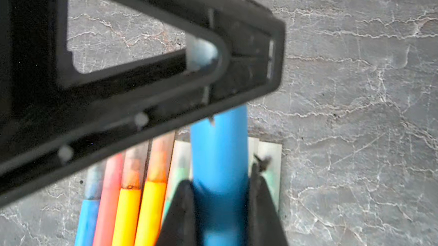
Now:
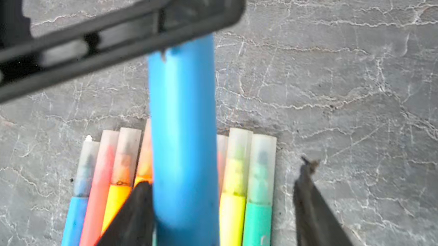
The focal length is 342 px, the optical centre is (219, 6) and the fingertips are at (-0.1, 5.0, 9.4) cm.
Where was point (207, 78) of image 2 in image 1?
[243, 131]
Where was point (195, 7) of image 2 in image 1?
[241, 79]
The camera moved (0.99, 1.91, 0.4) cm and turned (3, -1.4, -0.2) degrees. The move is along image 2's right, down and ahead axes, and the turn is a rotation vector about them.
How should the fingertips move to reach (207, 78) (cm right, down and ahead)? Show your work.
Match in image 1: (243, 131)
Lens distortion: small
Corrected for the turn = (243, 131) rotated by (-3, 1.4, 0.2) degrees = (252, 152)
Shift in y = 152 - 78 = 74 px
Pixels from centre = 152 - 6 = 146 px
Depth = (focal length · move down - pixels from centre · move ahead) / shift = (342 · 1.91 - 146 · 0.4) / 74 = (653.22 - 58.4) / 74 = 594.82 / 74 = 8.0 cm
Right of the camera = (x - centre x) · depth / focal length = (207 - 219) · 8.0 / 342 = -0.3 cm
Down from the camera = (y - centre y) · depth / focal length = (78 - 6) · 8.0 / 342 = 1.7 cm
From the fingertips = (right, down, depth) - fingertips = (-0.3, 1.7, 8.0) - (-0.1, 5.0, 9.4) = (-0.2, -3.3, -1.4) cm
Would the fingertips close on that exact spot? no
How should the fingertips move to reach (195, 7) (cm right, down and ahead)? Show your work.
Match in image 1: (241, 79)
Lens distortion: small
Corrected for the turn = (241, 79) rotated by (-3, 1.4, 0.2) degrees = (249, 98)
Shift in y = 98 - 7 = 91 px
Pixels from centre = 98 - 6 = 92 px
Depth = (focal length · move down - pixels from centre · move ahead) / shift = (342 · 1.91 - 92 · 0.4) / 91 = (653.22 - 36.8) / 91 = 616.42 / 91 = 6.8 cm
Right of the camera = (x - centre x) · depth / focal length = (195 - 219) · 6.8 / 342 = -0.5 cm
Down from the camera = (y - centre y) · depth / focal length = (7 - 6) · 6.8 / 342 = 0.0 cm
From the fingertips = (right, down, depth) - fingertips = (-0.5, 0.0, 6.8) - (-0.1, 5.0, 9.4) = (-0.4, -5.0, -2.6) cm
Would the fingertips close on that exact spot? no
